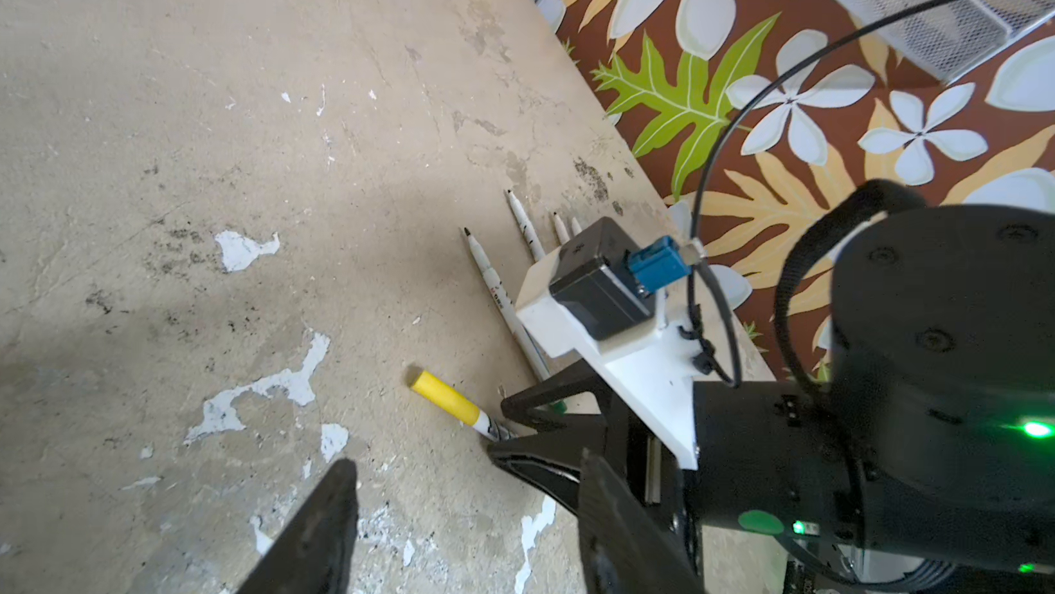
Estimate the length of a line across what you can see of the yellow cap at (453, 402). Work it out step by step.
Actual size ≈ 4.2 cm
Edges: (416, 377), (477, 419)
Size in the image = √((477 − 416)² + (419 − 377)²) = 74 px
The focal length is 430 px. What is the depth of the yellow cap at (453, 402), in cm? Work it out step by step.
Distance from the camera = focal length × actual size / size in the image = 430 × 4.2 / 74 = 24.4 cm
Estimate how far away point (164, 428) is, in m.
0.167
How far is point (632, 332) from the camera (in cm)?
15.7
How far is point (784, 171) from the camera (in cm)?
56.0
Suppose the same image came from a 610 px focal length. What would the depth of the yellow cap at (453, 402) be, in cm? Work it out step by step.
Distance from the camera = focal length × actual size / size in the image = 610 × 4.2 / 74 = 34.6 cm
